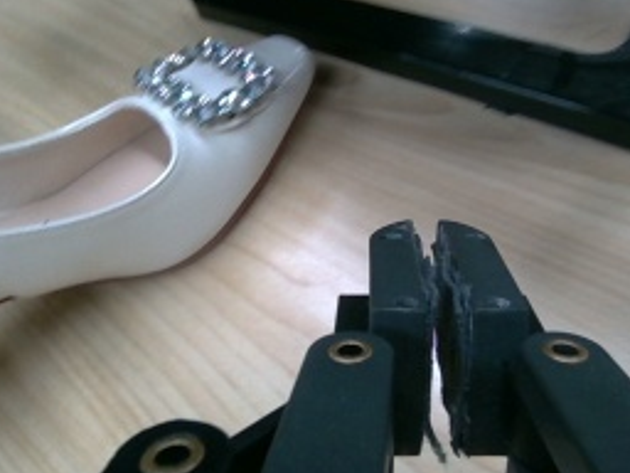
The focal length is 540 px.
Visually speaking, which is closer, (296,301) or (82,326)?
(296,301)

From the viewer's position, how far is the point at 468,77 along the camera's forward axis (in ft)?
0.683

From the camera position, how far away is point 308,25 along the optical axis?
0.259 meters

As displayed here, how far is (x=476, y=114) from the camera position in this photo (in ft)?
0.695

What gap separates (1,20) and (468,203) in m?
0.363

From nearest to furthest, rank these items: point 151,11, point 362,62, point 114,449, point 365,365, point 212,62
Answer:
point 365,365 → point 114,449 → point 212,62 → point 362,62 → point 151,11

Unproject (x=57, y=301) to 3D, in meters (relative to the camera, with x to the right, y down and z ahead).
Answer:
(-0.106, 0.027, 0.236)

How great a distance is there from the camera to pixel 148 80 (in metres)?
0.217

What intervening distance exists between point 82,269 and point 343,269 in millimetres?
89

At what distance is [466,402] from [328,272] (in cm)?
12.6

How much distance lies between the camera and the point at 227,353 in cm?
19.5

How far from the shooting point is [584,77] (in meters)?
0.187

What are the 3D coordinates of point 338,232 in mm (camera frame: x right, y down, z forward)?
(9, -1, 205)

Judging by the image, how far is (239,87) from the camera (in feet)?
0.674

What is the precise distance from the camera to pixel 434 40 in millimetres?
224

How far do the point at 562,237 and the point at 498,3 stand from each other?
0.424 feet

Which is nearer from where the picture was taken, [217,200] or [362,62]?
[217,200]

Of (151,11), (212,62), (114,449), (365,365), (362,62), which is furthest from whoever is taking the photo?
(151,11)

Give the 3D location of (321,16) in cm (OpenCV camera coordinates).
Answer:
(0.4, -10.6, 25.9)

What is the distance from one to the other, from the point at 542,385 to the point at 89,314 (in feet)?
0.671

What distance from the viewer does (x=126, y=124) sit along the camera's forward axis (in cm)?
22.9

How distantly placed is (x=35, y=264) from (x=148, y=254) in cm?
3.5

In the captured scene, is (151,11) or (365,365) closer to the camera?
(365,365)
